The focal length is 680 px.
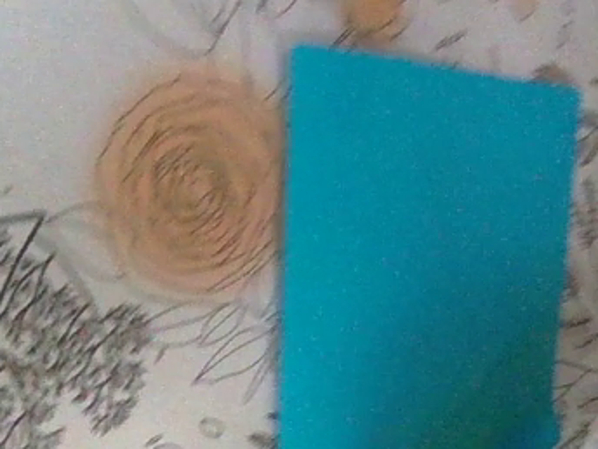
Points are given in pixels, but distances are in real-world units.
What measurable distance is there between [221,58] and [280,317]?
0.051m

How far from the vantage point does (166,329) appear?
0.124 metres

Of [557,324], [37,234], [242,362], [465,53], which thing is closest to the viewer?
[37,234]

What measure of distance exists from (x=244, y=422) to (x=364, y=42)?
8.2 centimetres

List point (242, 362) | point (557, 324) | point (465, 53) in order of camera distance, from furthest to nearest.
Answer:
1. point (557, 324)
2. point (465, 53)
3. point (242, 362)

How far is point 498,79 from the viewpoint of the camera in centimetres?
16.6

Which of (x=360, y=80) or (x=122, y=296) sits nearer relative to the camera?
(x=122, y=296)

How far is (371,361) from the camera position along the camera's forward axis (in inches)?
5.93

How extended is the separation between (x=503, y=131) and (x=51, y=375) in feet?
0.387

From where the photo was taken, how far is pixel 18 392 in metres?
0.109

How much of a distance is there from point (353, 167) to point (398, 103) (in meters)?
0.018

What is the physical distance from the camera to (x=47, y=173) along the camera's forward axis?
0.360 ft

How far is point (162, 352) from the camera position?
4.86 inches

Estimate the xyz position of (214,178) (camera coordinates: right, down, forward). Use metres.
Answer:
(-0.016, -0.008, 0.127)

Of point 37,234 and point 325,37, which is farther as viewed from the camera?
point 325,37

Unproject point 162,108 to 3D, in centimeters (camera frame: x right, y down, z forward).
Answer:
(-2.4, -2.0, 12.0)

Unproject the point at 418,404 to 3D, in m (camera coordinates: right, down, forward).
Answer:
(0.029, 0.044, 0.161)

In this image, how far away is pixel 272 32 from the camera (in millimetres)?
131

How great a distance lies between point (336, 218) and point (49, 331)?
6.1cm

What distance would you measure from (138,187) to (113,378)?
34mm

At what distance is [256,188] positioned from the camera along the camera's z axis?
13.2 cm

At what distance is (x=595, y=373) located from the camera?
0.208 metres
